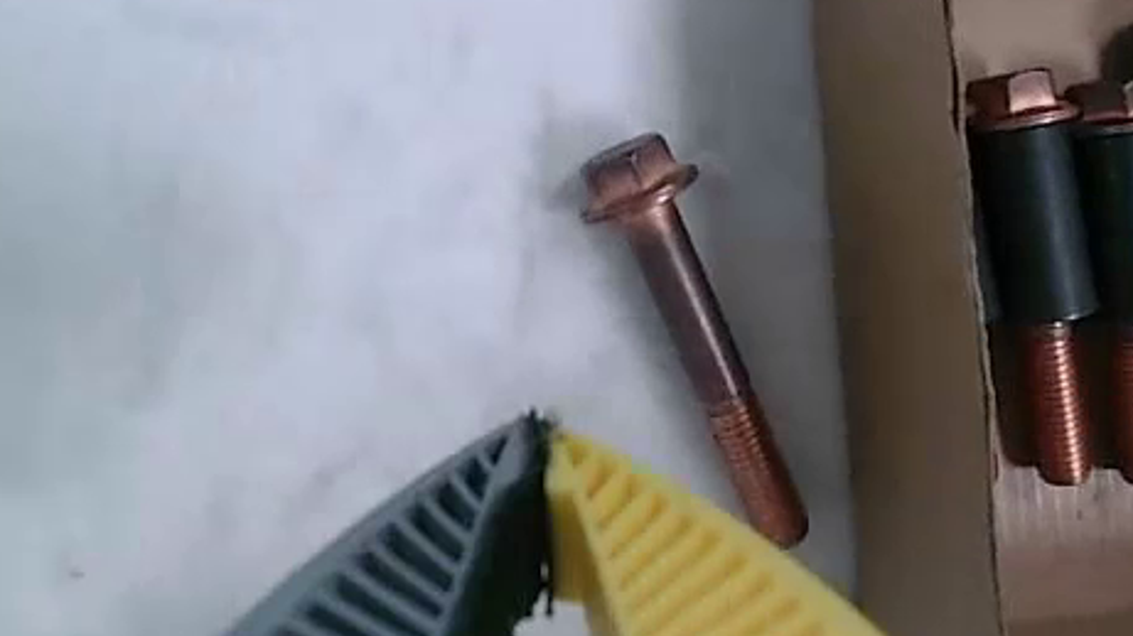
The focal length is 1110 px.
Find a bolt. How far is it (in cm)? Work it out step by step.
Location: (1023, 170)
Opposite edges: (1017, 71), (1064, 486)
Size in pixels = sqrt((1064 - 1017)^2 + (486 - 71)^2) = 418 px
Actual size ≈ 7.8 cm
Distance = focal length * actual size / size in pixels = 1110 * 7.8 / 418 = 20.7 cm
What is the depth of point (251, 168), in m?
0.194
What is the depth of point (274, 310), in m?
0.193
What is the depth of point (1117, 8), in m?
0.224
